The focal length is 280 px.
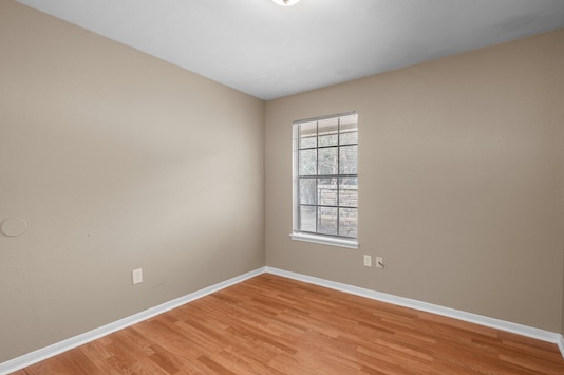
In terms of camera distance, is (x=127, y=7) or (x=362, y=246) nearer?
(x=127, y=7)

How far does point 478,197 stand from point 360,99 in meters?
1.54

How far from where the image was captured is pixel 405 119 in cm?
289

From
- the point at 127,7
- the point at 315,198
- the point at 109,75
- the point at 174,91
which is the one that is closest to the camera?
the point at 127,7

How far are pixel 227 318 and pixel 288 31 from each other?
2.55 meters

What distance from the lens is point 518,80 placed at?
7.74 ft

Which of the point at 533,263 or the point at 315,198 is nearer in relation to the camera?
the point at 533,263

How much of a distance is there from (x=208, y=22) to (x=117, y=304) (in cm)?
245

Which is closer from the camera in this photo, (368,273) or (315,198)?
(368,273)

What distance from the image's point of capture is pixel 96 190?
7.42 ft

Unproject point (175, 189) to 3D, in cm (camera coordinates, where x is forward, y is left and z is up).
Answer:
(287, 111, -3)

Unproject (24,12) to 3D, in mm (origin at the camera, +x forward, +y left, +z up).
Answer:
(1936, 1765, 1199)

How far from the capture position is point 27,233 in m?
1.90

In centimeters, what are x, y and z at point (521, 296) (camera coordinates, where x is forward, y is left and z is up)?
(230, -199, -91)

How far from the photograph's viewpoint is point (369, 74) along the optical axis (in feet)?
10.2

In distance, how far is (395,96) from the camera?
295 cm

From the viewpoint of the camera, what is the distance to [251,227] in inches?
150

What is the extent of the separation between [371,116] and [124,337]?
318 cm

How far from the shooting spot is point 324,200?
11.8 feet

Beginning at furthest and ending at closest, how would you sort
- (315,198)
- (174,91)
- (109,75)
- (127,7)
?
(315,198) → (174,91) → (109,75) → (127,7)

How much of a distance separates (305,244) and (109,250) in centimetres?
220

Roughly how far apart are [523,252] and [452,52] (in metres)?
1.84

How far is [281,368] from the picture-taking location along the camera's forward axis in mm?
1843
